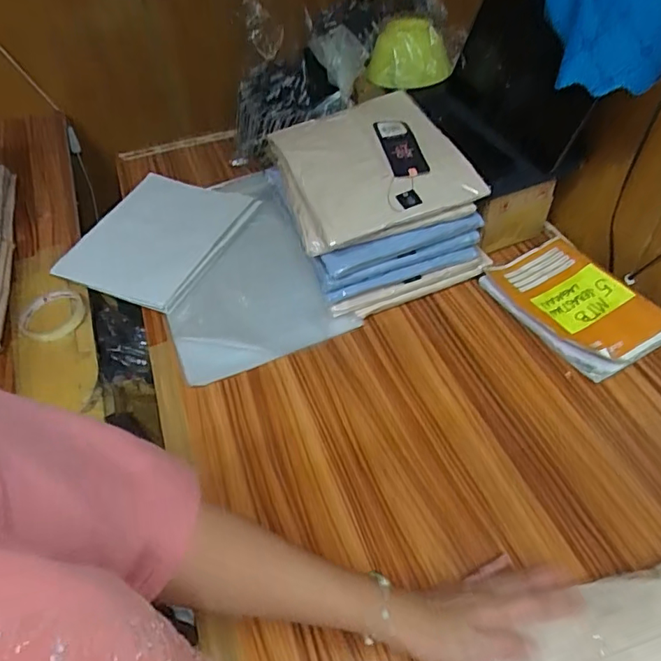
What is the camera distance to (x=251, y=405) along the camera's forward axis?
2.027 feet

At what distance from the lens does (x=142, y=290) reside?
0.728 meters

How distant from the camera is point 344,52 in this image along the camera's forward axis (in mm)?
762

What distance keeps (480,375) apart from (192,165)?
72.2cm

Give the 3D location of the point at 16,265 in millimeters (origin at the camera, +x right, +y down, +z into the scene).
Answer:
(-493, -102, 825)

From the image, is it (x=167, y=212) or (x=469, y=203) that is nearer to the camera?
(x=469, y=203)

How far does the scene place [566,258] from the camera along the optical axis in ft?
2.355

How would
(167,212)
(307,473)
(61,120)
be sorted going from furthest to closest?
(61,120) → (167,212) → (307,473)

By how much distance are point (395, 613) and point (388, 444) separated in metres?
0.200

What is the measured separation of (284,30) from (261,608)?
0.762 m

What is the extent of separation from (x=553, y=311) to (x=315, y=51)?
1.795 ft

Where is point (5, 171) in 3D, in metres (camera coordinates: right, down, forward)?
(-0.566, -0.277, 0.916)

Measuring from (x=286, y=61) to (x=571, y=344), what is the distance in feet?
2.041

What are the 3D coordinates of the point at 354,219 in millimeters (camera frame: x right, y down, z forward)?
(29, -132, 624)

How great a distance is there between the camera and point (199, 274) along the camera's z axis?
2.451ft

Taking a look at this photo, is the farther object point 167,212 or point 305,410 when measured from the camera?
point 167,212

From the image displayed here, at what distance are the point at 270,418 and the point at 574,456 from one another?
0.333 metres

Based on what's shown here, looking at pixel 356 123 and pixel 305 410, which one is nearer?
pixel 305 410

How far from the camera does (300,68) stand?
839 millimetres

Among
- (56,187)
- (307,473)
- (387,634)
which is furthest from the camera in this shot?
(56,187)

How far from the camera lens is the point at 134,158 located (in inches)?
40.14

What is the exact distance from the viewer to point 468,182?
642 mm

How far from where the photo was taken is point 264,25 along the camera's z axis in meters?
0.780
